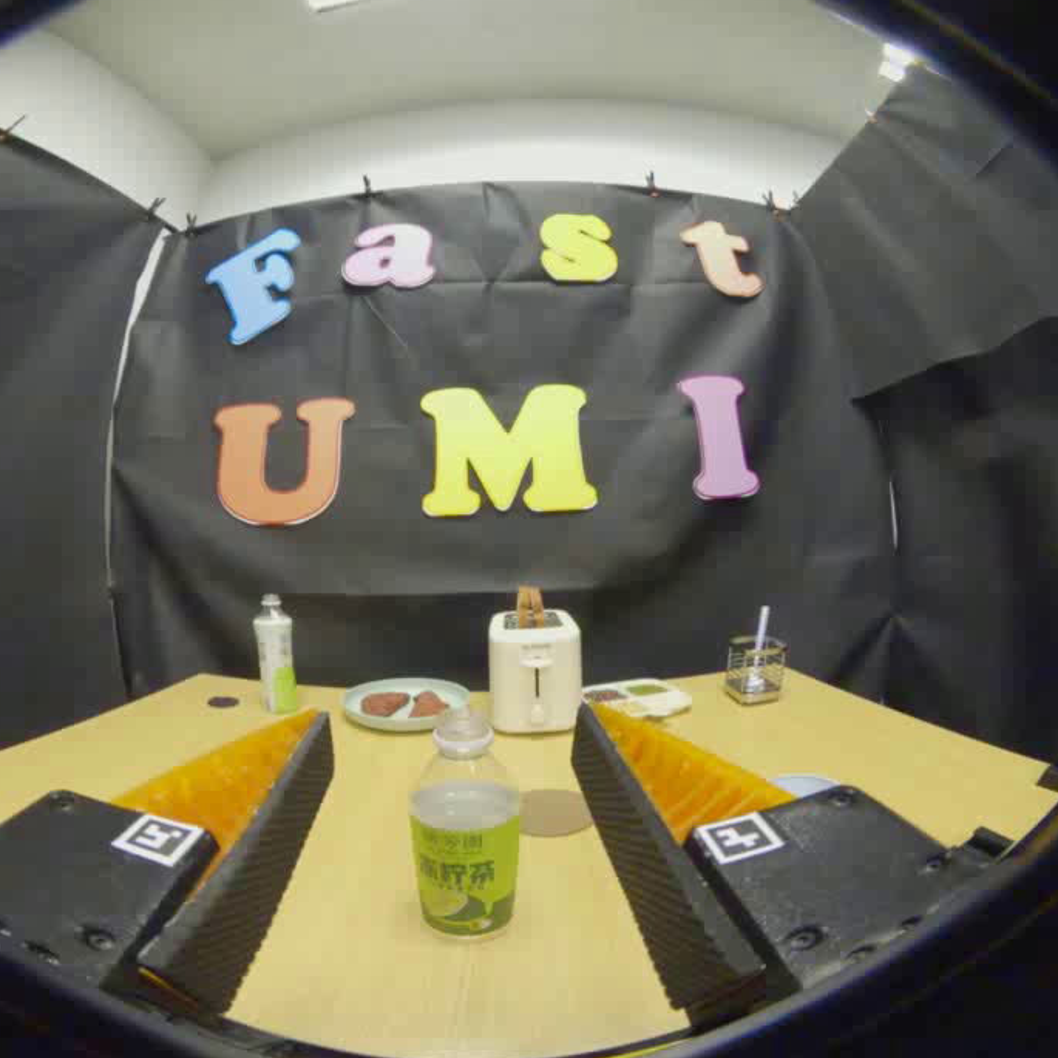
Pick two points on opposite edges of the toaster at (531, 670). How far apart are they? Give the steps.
Physical span ≈ 11.8 cm
Endpoints: (490, 672), (582, 669)
Span in the image = √((582 − 490)² + (672 − 669)²) = 92 px
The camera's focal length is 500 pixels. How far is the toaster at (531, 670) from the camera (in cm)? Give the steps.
Depth = focal length × physical span / span in the image = 500 × 11.8 / 92 = 64.1 cm
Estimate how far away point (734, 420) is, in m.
0.882
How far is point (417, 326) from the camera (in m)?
0.952
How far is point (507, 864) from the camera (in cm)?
20.0
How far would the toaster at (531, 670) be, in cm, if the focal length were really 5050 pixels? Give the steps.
Depth = focal length × physical span / span in the image = 5050 × 11.8 / 92 = 647.7 cm
